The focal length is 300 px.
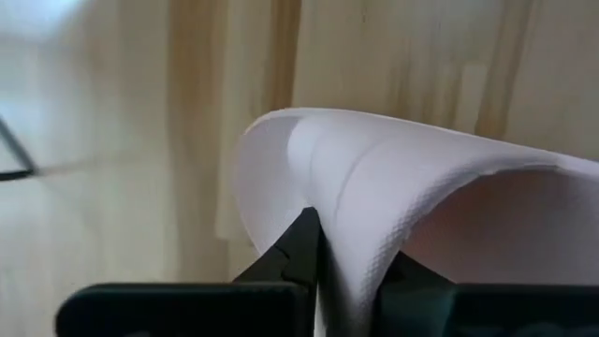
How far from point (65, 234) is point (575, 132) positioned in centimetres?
34.5

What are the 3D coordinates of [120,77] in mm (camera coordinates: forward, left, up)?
(204, 123, 64)

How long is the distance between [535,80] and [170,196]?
8.20 inches

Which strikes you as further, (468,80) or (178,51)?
(178,51)

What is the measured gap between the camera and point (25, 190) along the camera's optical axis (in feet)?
0.870

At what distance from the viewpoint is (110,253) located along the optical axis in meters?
0.236

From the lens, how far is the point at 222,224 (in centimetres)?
19.2

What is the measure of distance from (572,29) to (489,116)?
0.135 feet

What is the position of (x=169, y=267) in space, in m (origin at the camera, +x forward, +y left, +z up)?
(0.215, 0.094, -0.068)

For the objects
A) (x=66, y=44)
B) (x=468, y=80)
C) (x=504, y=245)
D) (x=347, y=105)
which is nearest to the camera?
(x=504, y=245)

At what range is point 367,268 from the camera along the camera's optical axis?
0.066 meters

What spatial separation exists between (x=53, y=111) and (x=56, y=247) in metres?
0.118

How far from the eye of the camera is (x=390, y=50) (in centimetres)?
14.0

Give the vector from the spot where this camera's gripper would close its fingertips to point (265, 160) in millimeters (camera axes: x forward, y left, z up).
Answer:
(46, 29, 25)

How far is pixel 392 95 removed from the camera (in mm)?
143

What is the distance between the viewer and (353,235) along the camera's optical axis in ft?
0.244

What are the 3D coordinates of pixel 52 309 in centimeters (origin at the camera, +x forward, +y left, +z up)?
(27.9, 23.1, -12.9)

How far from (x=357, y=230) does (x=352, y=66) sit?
10.0cm

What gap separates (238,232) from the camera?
189 millimetres

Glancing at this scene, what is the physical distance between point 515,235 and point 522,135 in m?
0.047

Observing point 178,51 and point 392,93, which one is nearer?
point 392,93

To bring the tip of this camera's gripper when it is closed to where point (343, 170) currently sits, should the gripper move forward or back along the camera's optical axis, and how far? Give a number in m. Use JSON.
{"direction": "back", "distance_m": 0.019}

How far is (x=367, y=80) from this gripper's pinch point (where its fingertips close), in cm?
7.6

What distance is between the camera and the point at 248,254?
0.188 meters

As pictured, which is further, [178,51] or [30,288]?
[30,288]

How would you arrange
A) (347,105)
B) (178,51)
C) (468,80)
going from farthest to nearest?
1. (178,51)
2. (347,105)
3. (468,80)

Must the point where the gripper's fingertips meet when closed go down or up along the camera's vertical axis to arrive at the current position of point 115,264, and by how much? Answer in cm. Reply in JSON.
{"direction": "down", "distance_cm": 5.4}
